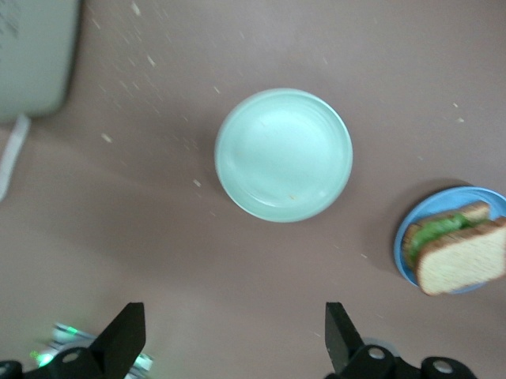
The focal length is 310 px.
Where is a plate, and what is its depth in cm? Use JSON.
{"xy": [283, 151], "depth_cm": 46.6}
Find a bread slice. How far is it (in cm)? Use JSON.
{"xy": [468, 257], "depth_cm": 46.2}
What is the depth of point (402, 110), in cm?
44.7
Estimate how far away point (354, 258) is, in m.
0.54
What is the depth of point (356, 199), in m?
0.50
